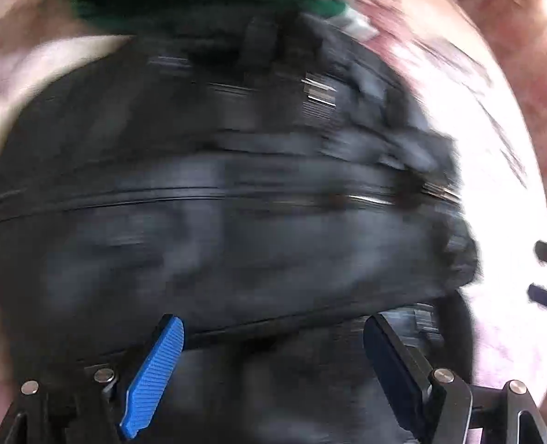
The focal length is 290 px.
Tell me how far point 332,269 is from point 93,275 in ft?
0.494

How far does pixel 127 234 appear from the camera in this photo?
0.521ft

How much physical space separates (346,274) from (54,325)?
0.632ft

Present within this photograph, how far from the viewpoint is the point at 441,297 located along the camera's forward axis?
0.176 m

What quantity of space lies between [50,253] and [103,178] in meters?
0.061

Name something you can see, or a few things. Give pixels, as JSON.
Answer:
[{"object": "large dark navy garment", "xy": [222, 227]}]

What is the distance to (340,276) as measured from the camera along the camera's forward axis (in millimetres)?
179

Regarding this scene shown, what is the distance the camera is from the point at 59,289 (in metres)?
0.139

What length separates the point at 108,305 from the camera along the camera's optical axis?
0.475 ft

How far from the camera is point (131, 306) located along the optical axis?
148 millimetres

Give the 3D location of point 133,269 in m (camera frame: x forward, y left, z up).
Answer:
(0.155, 0.083, -0.027)

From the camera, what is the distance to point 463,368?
0.135 meters

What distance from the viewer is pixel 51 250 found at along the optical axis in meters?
0.143

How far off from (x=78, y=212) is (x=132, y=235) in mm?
43

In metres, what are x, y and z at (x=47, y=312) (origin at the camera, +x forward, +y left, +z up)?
(0.132, 0.142, -0.055)
